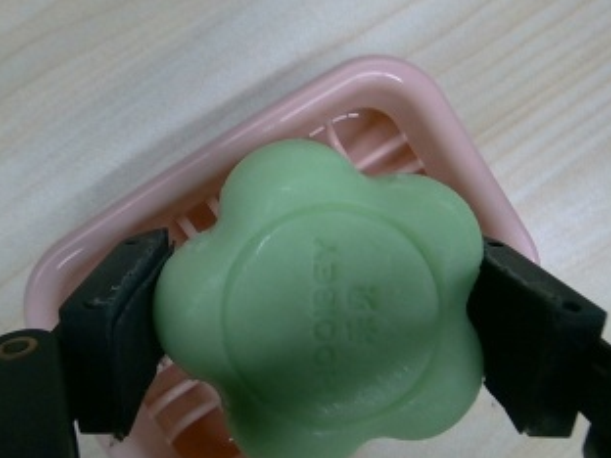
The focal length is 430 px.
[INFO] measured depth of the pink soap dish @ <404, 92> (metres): 0.117
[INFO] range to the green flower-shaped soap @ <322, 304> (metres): 0.072
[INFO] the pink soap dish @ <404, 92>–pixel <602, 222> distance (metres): 0.091
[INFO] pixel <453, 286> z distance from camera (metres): 0.077
